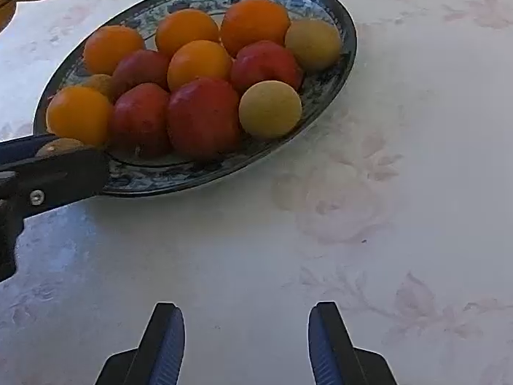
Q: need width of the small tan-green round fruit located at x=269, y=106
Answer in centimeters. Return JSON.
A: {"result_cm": 2.4}
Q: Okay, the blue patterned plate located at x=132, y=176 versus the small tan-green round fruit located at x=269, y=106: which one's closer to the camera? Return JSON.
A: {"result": "small tan-green round fruit"}
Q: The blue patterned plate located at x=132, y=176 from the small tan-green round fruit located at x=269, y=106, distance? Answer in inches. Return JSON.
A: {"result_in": 2.8}
